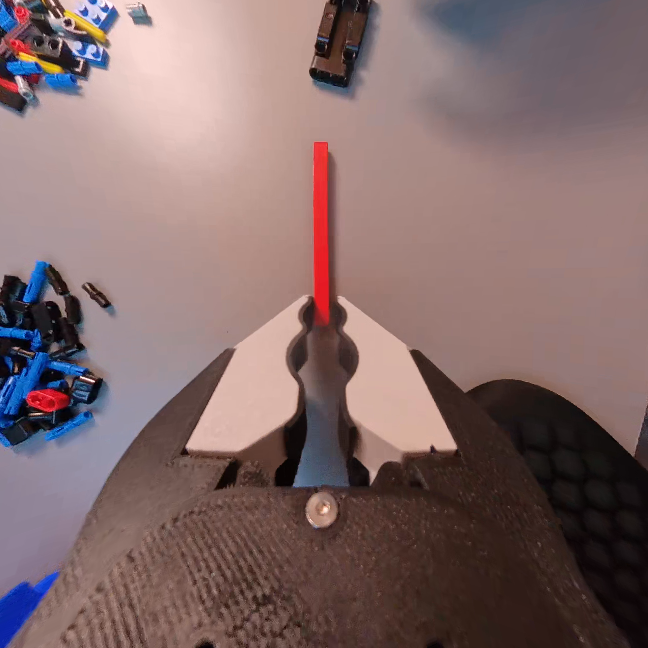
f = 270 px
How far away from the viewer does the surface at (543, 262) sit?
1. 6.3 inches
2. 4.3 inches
1
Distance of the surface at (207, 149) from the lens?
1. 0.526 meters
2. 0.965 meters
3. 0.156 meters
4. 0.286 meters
3
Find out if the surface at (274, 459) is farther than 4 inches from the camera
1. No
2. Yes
1
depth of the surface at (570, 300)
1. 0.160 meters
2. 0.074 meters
1
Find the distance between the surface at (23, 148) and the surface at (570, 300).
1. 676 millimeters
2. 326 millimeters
2
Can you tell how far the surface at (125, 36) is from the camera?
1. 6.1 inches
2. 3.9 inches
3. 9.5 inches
1
